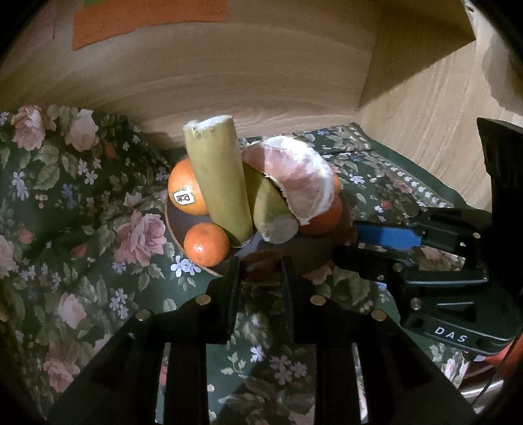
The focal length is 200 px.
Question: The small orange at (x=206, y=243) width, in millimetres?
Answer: Approx. 31 mm.

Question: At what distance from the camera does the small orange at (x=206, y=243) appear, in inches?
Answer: Approx. 5.1 in.

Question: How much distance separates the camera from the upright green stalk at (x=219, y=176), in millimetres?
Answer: Approx. 112 mm.

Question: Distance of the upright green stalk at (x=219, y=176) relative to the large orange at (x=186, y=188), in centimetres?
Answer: Approx. 5.6 cm.

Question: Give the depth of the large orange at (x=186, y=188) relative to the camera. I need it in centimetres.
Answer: Approx. 15.5 cm.

